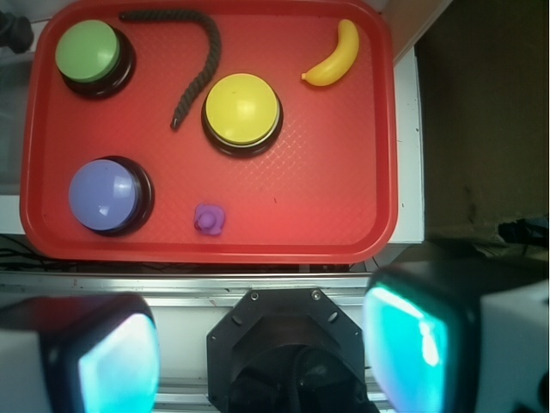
Going sideways from the left border of the picture to the banana, would the path cross the yellow button at 242,109's horizontal position?

Yes

Shove the yellow button at 242,109 away from the banana: does it go right or left in this picture?

Left

If this photo were rotated 180 degrees, which side would the red tray at 383,129 be on, right or left?

Left

